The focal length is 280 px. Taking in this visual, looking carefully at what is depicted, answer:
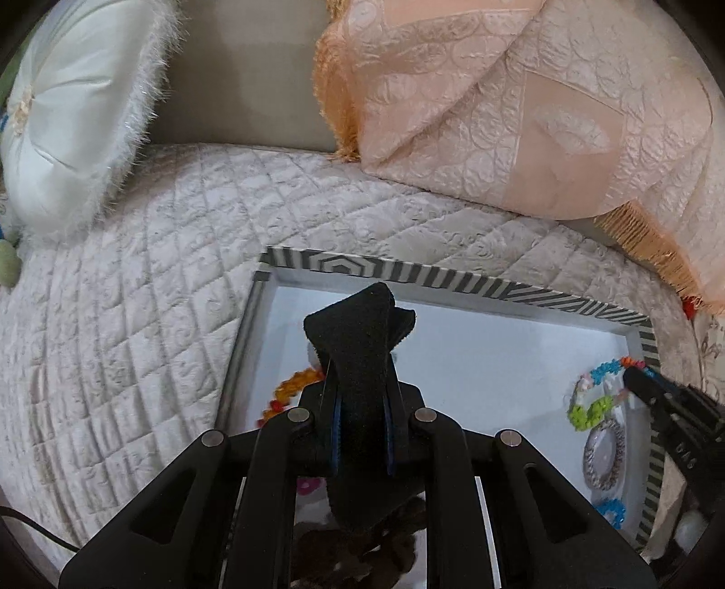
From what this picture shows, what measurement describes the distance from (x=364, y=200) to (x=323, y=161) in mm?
74

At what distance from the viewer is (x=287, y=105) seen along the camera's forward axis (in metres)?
0.24

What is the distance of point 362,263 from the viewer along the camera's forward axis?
0.15 metres

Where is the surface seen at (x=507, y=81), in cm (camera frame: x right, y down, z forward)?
(12.1, -17.4, 15.1)

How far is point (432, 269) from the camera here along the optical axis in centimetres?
14.9

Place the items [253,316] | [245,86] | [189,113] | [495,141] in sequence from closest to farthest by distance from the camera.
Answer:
[253,316] → [495,141] → [245,86] → [189,113]

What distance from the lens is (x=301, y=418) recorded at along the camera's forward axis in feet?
0.25

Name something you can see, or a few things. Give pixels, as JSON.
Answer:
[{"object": "black fuzzy fabric band", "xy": [358, 363]}]

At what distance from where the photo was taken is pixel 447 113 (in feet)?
0.63

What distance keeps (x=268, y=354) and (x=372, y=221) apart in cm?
12.7

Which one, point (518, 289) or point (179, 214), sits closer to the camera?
point (518, 289)

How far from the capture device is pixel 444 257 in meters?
0.20

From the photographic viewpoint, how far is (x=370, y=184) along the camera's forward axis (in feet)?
0.78

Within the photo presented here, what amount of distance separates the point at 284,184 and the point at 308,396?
20.3 cm

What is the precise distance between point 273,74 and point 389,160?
158mm

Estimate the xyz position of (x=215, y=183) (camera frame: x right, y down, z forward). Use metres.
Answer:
(-0.140, -0.111, 0.232)

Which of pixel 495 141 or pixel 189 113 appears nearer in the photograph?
pixel 495 141

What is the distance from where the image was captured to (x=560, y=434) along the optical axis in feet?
0.45
